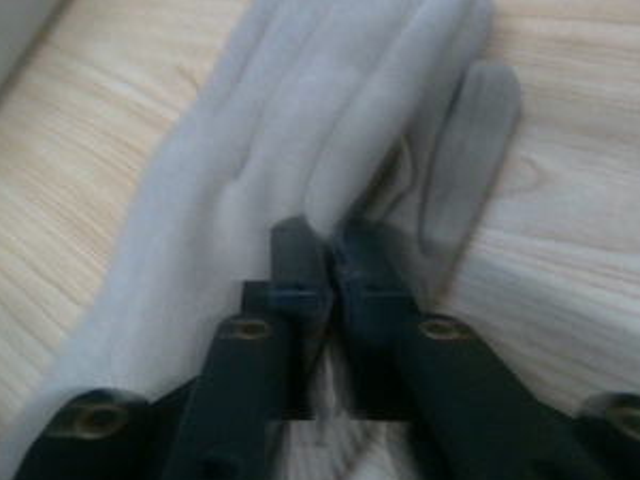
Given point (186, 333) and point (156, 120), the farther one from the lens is point (156, 120).
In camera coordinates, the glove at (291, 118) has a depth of 0.14 meters.
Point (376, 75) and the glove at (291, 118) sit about 0.03 meters from each other.
